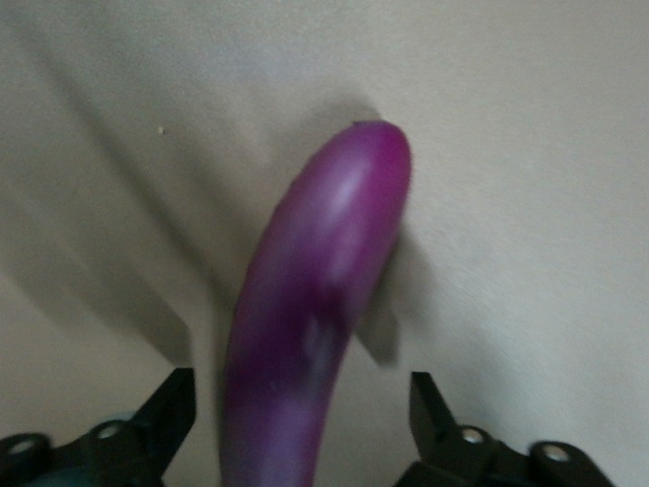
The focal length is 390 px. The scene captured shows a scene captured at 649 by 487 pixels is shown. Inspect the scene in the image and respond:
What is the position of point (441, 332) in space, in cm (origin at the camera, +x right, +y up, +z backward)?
(4.5, -3.3, -15.5)

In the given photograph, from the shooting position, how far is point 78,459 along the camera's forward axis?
0.336 feet

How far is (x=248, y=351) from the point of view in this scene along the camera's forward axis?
117 millimetres

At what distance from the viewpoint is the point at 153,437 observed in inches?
4.64

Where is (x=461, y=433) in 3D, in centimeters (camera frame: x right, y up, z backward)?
(3.7, -5.1, -10.8)

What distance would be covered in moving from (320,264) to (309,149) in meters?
0.046

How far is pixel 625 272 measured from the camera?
14.9cm

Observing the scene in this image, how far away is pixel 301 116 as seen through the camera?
5.10 inches

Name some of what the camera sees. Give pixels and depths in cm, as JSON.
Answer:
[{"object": "eggplant", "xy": [313, 305], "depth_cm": 10.9}]

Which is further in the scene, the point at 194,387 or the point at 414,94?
the point at 194,387

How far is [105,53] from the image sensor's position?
0.122 m

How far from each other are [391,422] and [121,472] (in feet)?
0.376

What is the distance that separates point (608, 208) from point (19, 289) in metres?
0.220

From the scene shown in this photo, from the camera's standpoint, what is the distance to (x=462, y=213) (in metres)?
0.140

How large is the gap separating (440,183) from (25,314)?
163 mm

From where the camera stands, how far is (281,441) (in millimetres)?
120

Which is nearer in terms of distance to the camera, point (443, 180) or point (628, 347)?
point (443, 180)

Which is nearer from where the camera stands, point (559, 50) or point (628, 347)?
point (559, 50)
